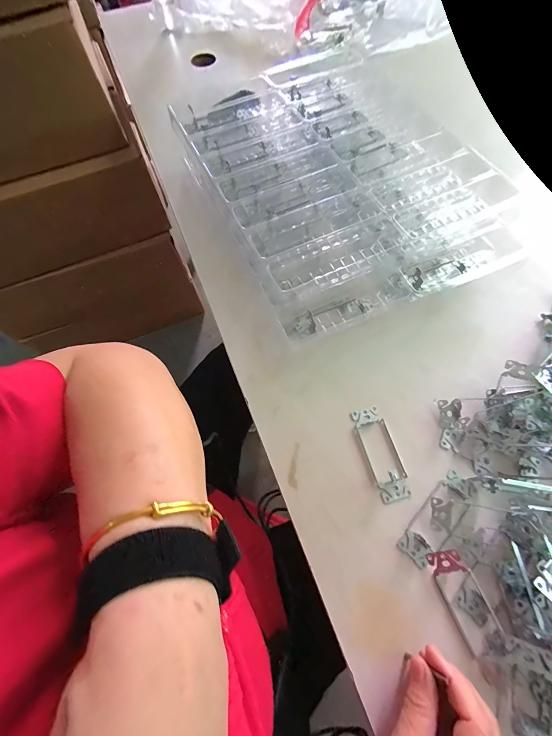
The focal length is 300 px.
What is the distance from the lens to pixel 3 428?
0.176 metres

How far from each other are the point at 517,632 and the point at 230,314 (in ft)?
1.564

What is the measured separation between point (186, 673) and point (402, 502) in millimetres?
292

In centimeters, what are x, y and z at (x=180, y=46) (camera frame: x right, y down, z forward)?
(-23.0, -77.2, 73.0)

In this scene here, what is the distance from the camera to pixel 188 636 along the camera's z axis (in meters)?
0.106

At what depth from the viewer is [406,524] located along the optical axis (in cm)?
32.6

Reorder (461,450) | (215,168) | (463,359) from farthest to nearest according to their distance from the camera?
1. (215,168)
2. (463,359)
3. (461,450)

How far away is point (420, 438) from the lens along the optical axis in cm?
36.2

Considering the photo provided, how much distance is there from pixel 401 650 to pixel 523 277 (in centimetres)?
47.8

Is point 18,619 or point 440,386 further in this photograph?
point 440,386

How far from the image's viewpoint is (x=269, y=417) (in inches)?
14.90

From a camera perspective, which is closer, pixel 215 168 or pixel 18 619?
pixel 18 619

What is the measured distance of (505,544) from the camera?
1.002 feet

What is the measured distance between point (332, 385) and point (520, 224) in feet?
1.285

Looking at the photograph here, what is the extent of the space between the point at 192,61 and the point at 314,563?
3.287 feet

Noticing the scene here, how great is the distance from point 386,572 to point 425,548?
1.86 inches

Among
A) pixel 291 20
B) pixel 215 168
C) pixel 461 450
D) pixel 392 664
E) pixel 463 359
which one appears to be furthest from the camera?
pixel 291 20

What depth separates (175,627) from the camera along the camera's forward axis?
105 mm

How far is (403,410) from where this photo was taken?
375 mm

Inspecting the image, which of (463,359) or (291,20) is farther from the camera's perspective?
(291,20)

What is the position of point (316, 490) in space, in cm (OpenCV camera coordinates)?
(4.5, 13.8, 34.3)

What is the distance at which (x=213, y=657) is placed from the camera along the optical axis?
0.358 ft

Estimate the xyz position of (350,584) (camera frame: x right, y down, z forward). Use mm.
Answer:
(76, 220, 309)
